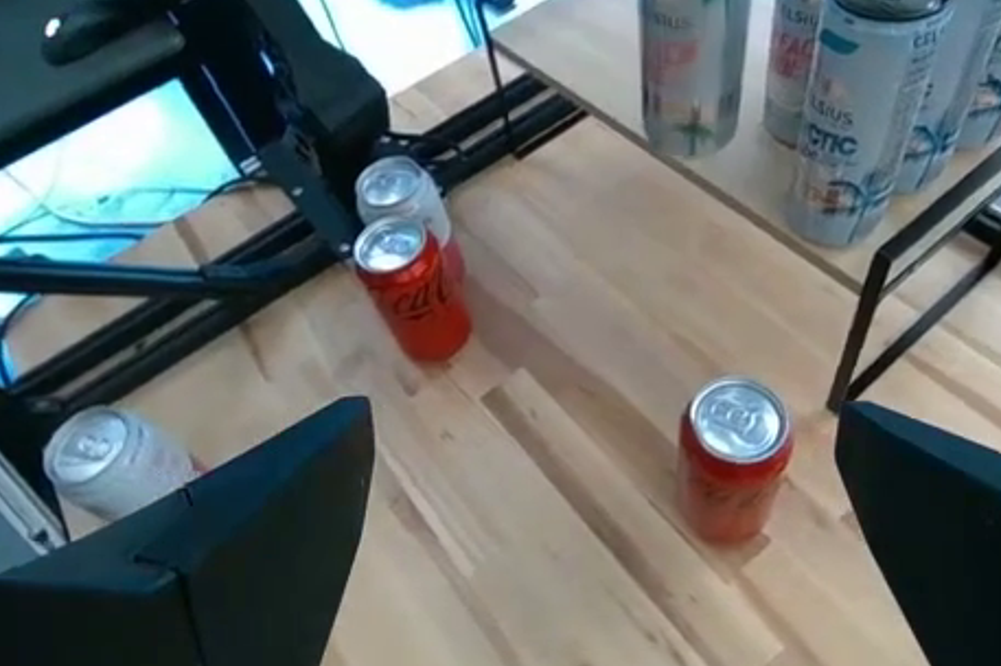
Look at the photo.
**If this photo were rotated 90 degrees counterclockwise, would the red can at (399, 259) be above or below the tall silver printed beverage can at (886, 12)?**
below

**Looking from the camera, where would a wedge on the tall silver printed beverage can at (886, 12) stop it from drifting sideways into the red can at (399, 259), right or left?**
left

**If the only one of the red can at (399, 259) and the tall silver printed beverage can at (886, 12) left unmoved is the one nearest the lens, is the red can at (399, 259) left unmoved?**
no

